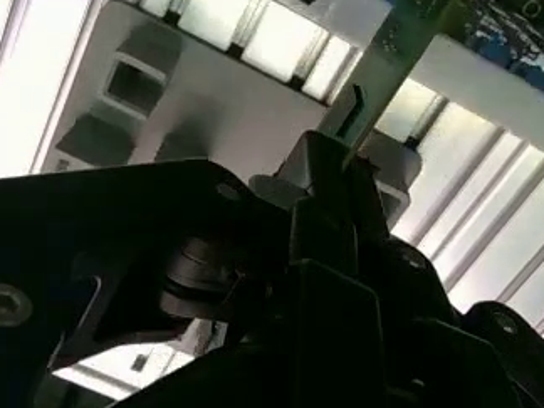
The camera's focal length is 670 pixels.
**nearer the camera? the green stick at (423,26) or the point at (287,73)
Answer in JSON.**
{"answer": "green stick at (423,26)"}

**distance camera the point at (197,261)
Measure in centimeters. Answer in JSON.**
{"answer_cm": 10.8}

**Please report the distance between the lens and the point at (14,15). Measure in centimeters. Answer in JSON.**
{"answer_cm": 38.1}

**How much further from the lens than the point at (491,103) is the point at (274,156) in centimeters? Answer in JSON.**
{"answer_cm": 19.7}

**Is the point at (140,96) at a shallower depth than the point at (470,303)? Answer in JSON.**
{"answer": true}

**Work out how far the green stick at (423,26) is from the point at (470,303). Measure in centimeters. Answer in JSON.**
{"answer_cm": 33.8}

